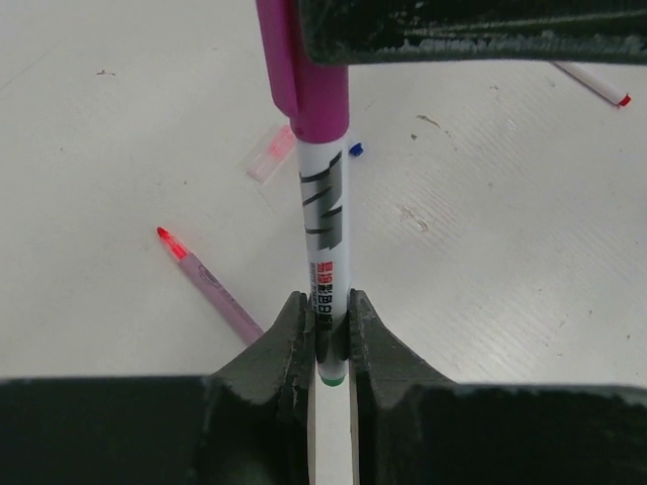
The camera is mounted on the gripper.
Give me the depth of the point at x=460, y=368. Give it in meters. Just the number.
0.27
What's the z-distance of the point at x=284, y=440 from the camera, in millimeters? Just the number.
62
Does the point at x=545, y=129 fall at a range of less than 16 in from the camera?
yes
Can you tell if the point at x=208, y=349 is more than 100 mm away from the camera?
yes
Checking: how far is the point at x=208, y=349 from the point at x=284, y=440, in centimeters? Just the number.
21
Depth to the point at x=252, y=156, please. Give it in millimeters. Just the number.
285
